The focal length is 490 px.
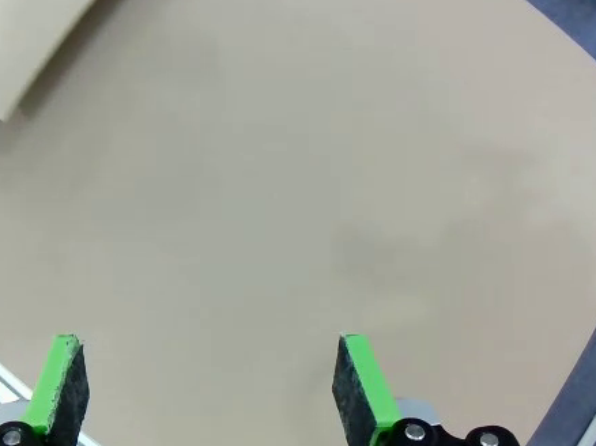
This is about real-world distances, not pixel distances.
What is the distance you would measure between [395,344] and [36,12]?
1.367ft

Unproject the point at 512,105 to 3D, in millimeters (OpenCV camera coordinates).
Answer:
(210, -113, 439)

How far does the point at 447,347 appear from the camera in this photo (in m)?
0.41

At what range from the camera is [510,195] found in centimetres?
43.1

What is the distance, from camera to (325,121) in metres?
0.42

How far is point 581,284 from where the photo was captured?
0.43 metres

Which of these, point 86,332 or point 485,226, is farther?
point 485,226

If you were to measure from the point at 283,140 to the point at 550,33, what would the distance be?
317mm

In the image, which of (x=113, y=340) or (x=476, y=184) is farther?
(x=476, y=184)

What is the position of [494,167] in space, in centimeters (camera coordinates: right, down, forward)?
(18.3, -5.1, 43.1)

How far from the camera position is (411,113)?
42.8cm

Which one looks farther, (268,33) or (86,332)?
(268,33)

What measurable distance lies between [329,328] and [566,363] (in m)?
0.24

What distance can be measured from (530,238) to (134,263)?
358 mm

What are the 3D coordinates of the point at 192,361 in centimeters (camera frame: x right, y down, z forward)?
(-8.7, 11.6, 39.4)

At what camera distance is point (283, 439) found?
395 mm

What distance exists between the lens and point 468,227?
1.390 ft

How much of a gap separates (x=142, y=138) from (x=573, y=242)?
41.7 cm

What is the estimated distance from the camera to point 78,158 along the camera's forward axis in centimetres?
39.6

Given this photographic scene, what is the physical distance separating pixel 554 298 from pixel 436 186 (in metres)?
0.16

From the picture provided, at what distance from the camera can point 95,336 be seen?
389 mm
